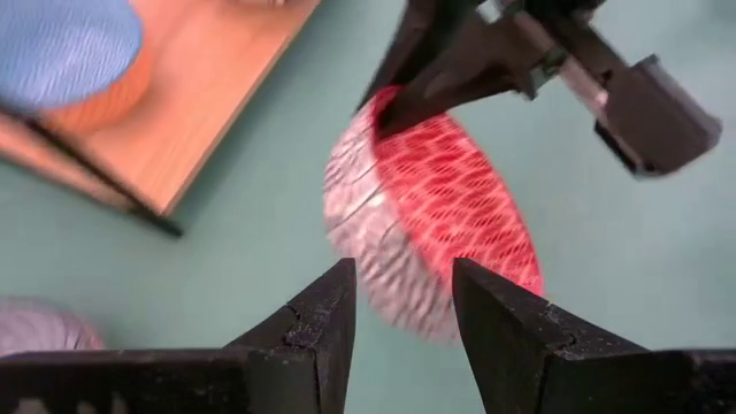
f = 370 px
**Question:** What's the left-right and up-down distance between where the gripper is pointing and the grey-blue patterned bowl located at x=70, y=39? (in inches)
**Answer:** left by 9.6 and up by 3.3

